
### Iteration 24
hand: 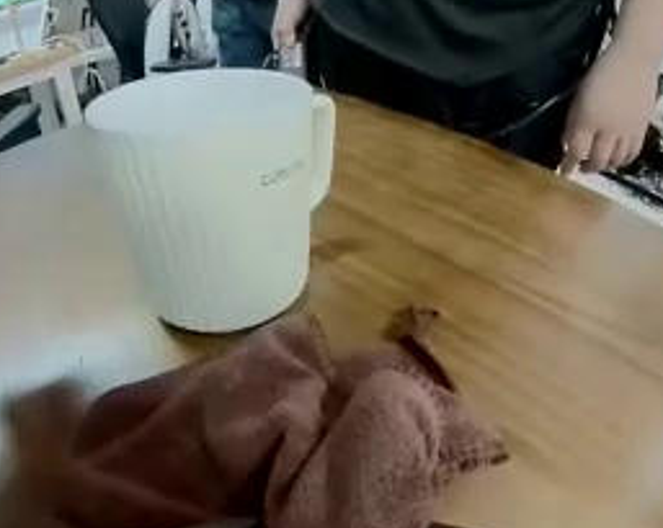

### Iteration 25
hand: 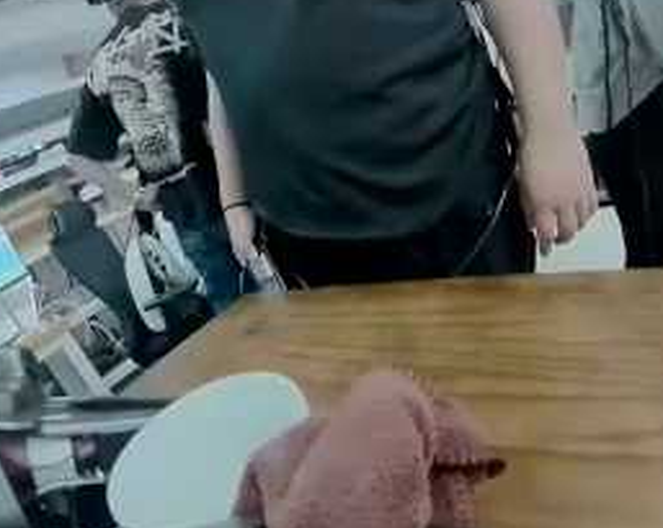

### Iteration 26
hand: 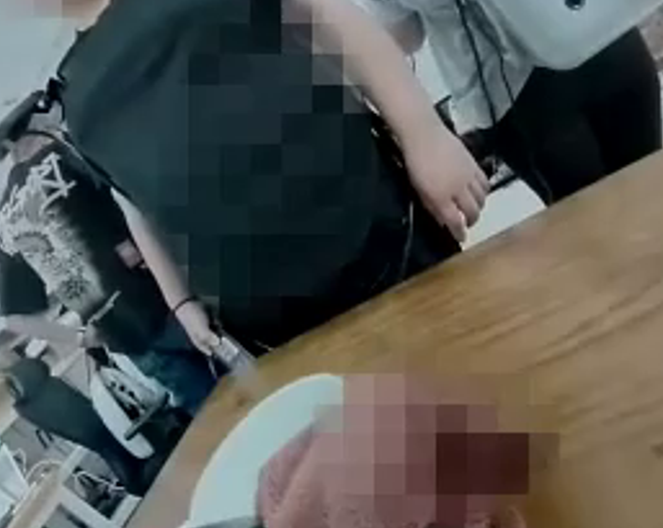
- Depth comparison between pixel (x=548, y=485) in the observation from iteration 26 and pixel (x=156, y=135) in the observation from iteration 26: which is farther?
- The more distant is pixel (x=156, y=135) in the observation from iteration 26.
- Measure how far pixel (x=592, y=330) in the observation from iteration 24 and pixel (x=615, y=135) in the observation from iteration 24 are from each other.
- About 315 millimeters apart.
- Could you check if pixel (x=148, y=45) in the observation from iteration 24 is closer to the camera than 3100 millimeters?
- Yes
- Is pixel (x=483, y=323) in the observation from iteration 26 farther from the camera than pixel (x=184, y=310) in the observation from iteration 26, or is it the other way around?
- Pixel (x=184, y=310) in the observation from iteration 26 is the more distant one.
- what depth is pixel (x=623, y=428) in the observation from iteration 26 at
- Roughly 149 millimeters.
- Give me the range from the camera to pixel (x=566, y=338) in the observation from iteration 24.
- Around 187 millimeters.
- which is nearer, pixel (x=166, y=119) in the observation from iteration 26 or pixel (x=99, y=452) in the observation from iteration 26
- It's pixel (x=166, y=119) in the observation from iteration 26.
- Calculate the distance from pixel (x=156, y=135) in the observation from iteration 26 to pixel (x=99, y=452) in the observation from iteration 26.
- 1455 millimeters or so.
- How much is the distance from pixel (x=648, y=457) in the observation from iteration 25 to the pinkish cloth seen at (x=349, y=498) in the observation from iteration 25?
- approx 180 millimeters
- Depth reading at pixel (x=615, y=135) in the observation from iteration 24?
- Maybe 381 millimeters.
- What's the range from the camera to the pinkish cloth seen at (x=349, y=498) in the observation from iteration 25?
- 80 millimeters, roughly.
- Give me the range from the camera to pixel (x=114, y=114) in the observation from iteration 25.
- Depth: 1139 millimeters.
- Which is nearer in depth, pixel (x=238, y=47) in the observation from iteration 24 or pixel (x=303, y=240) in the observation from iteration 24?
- Pixel (x=303, y=240) in the observation from iteration 24 is closer.
